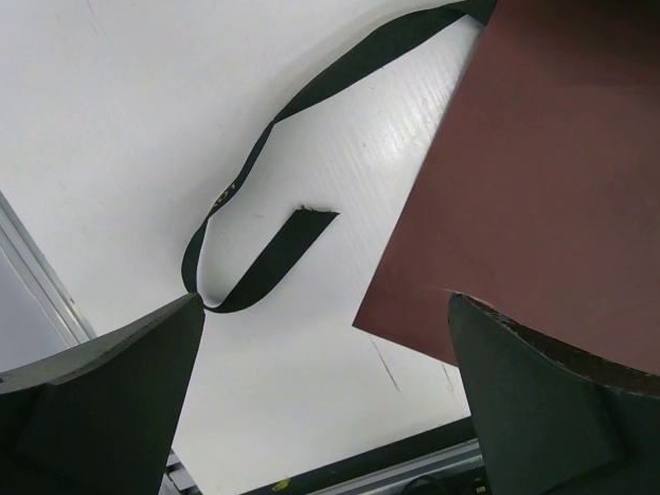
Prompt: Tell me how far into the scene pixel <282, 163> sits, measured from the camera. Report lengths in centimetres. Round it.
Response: ~29 cm.

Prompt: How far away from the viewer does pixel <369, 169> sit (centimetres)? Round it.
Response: ~29 cm.

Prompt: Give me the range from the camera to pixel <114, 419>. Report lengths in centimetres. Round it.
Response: ~9 cm.

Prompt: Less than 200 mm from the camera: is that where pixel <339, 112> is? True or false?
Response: False.

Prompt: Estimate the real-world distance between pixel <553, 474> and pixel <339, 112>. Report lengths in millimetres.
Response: ~244 mm.

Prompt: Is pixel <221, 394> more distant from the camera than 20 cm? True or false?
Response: True.

